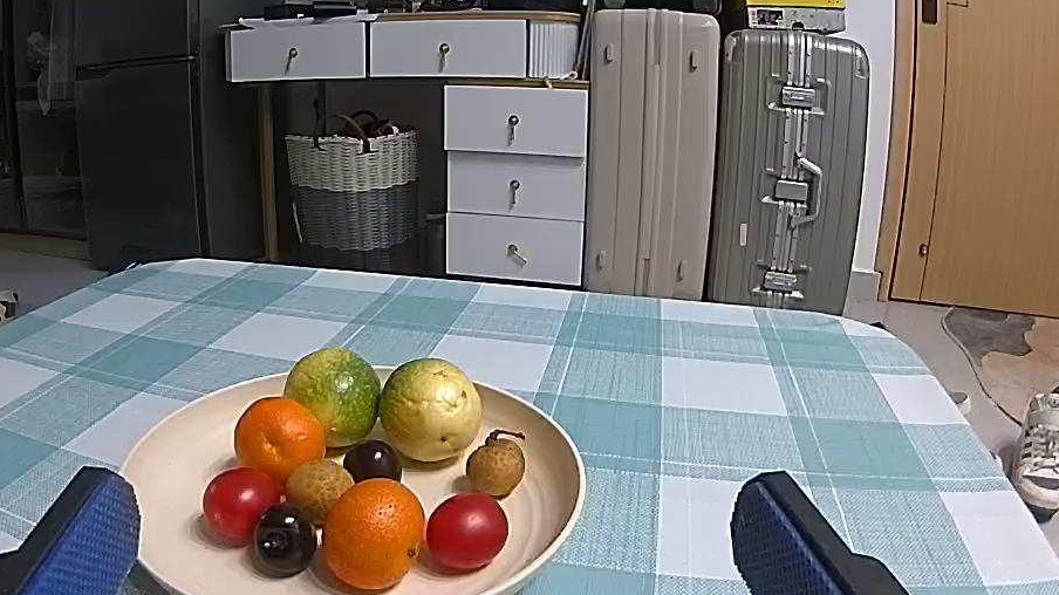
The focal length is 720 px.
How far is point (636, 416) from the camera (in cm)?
35.6
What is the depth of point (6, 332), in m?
0.432
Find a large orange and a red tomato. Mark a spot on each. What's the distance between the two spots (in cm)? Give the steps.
Large orange: pixel (373, 532), depth ≈ 22.6 cm
Red tomato: pixel (470, 526), depth ≈ 23.7 cm
Offset across the image ≈ 3.2 cm
Depth offset = 23.7 - 22.6 = 1.1 cm
Distance = √(offset across the image² + depth offset²) = √(3.2² + 1.1²) = 3.4 cm
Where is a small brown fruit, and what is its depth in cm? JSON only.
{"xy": [496, 467], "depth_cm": 28.0}
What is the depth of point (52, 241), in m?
2.215
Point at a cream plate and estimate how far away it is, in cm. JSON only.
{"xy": [183, 452], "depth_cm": 29.6}
